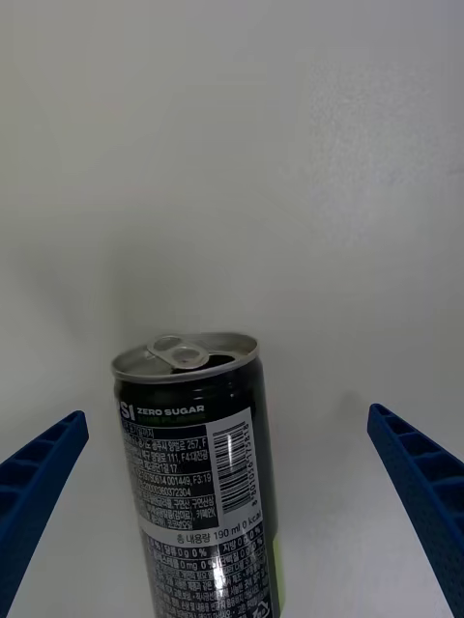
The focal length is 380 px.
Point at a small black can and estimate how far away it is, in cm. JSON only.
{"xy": [198, 463], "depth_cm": 11.6}
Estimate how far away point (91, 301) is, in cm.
16.5
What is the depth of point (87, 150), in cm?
15.3
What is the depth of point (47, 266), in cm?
16.3
